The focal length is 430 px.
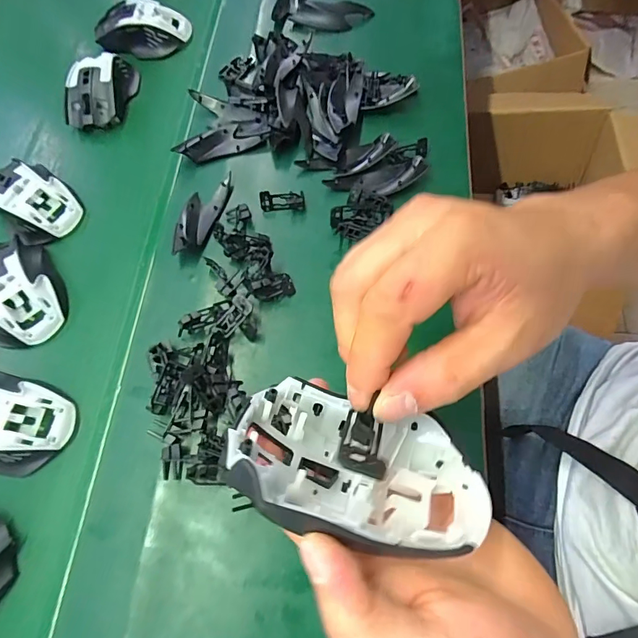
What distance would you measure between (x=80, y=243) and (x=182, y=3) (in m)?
0.365

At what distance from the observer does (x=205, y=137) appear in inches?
17.46

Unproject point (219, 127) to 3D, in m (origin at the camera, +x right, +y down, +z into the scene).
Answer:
(-0.106, -0.205, 0.455)

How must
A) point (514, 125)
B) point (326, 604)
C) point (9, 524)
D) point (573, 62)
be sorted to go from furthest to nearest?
point (573, 62)
point (514, 125)
point (9, 524)
point (326, 604)

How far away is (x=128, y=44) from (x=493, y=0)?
1157 millimetres

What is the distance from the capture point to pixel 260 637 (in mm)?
294

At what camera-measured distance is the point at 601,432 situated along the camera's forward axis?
368 millimetres

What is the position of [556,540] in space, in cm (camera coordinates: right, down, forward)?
(19.2, 17.9, 35.1)

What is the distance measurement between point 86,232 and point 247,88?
22.8cm

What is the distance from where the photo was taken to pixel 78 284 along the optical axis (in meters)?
0.404

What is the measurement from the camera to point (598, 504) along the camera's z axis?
0.334 meters

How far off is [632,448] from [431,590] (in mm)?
263

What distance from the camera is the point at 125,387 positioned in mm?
363

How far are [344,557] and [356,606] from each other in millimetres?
16

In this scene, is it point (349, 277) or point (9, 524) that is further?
point (9, 524)

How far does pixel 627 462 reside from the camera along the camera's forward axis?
13.31 inches

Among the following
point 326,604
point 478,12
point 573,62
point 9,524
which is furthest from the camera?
point 478,12

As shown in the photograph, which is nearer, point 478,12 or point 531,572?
point 531,572

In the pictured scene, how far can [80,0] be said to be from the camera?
1.170m

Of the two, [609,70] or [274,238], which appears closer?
[274,238]

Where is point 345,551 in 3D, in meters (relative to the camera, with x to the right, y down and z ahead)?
(0.010, 0.088, 0.163)

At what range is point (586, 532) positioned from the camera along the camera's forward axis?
0.332 meters

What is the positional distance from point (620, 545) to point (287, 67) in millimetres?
534
